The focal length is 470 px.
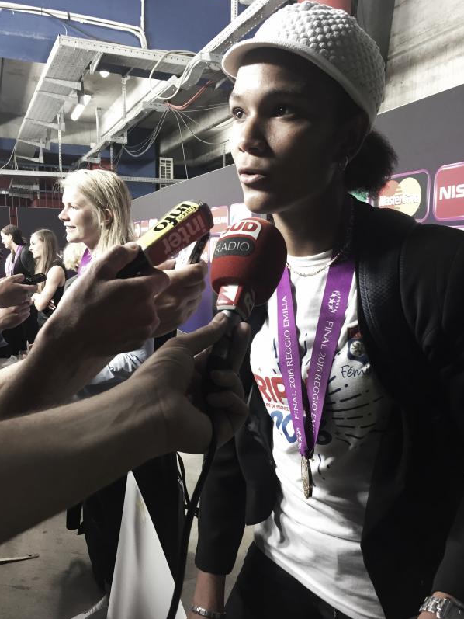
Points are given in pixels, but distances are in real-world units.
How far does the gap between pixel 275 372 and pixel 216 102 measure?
7282 mm

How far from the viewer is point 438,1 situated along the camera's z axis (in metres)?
3.21

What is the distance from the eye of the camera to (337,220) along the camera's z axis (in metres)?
0.89

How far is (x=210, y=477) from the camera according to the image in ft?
3.25

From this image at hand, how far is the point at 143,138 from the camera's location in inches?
370

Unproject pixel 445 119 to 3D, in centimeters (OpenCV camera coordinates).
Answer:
(96, -85, 212)

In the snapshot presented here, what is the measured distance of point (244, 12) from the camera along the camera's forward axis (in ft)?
10.0

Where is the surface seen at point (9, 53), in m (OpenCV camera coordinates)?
(-1.88, -2.16, 4.01)

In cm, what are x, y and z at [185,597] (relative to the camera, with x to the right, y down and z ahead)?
(-18, 110, 182)

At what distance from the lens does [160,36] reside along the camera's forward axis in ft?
13.0

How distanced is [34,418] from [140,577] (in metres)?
0.54

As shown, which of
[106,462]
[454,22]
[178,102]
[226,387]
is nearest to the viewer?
[106,462]

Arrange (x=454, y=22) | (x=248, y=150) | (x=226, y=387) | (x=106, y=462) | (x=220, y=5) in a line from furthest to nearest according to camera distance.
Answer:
(x=220, y=5)
(x=454, y=22)
(x=248, y=150)
(x=226, y=387)
(x=106, y=462)

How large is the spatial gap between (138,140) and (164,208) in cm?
421

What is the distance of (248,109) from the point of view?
2.62 feet

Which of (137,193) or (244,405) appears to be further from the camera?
(137,193)

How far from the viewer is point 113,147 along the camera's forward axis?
898cm

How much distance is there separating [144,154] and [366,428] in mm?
9353

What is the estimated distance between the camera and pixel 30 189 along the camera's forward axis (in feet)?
37.2

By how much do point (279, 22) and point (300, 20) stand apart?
4cm

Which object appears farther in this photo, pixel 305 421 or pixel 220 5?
pixel 220 5

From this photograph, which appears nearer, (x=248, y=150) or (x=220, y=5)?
(x=248, y=150)

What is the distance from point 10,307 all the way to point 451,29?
3.26 meters
